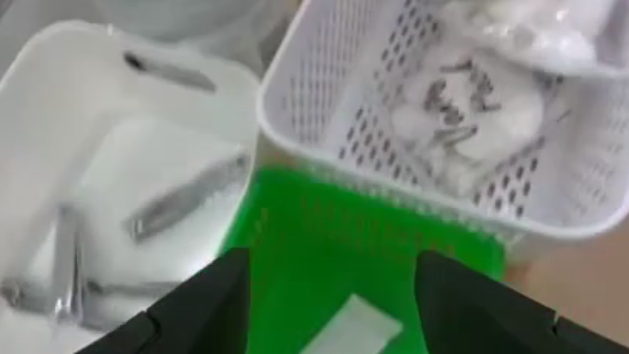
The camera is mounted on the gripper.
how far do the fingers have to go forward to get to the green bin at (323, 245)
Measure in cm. 14.9 centimeters.
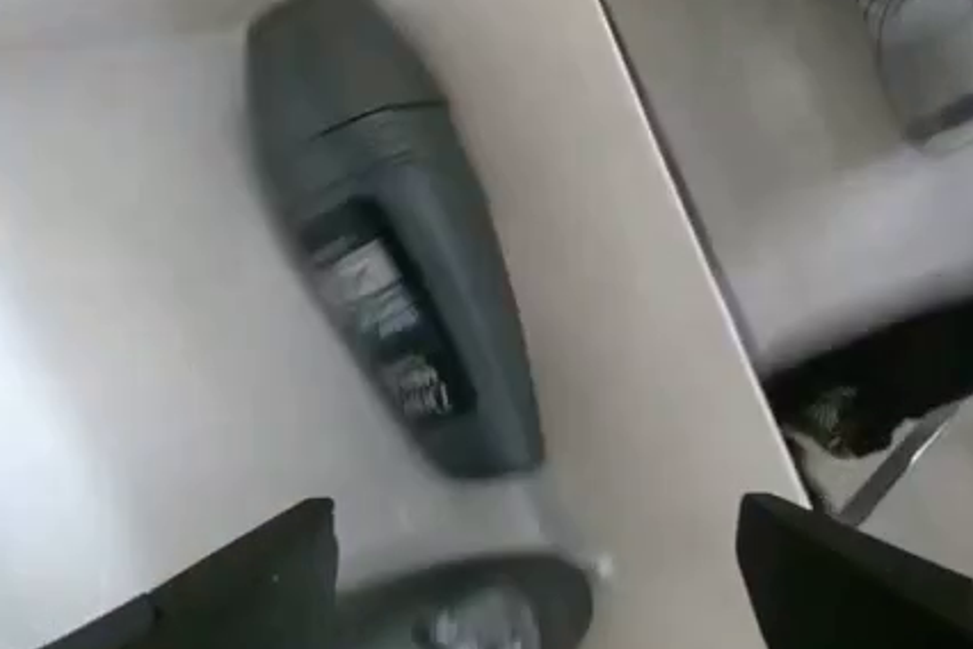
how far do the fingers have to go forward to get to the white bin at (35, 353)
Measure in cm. 4.3 centimeters.
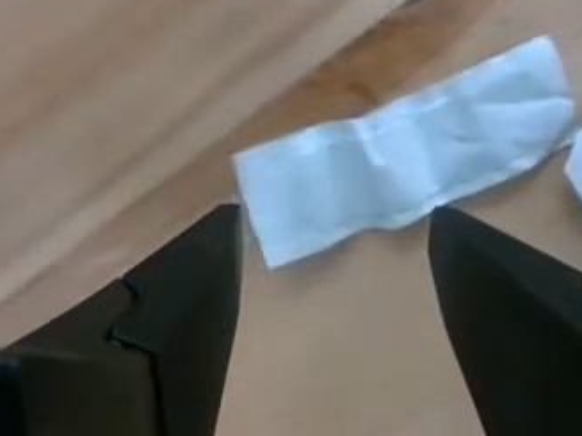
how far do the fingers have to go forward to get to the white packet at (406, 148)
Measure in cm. 3.2 centimeters.
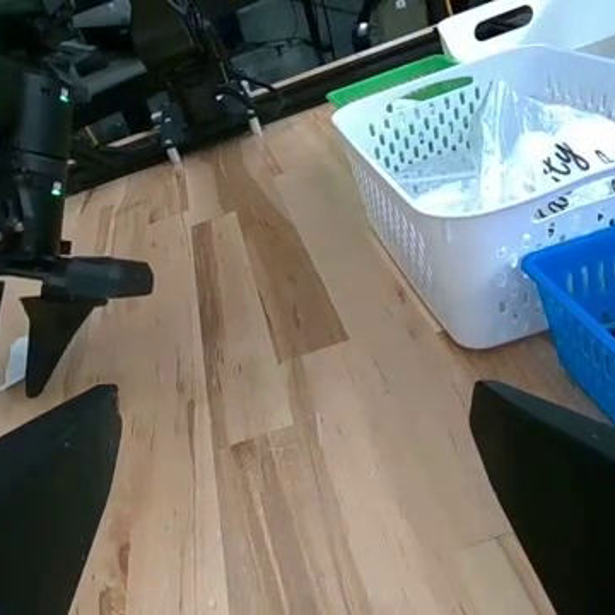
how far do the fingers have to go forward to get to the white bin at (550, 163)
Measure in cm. 16.4 centimeters.
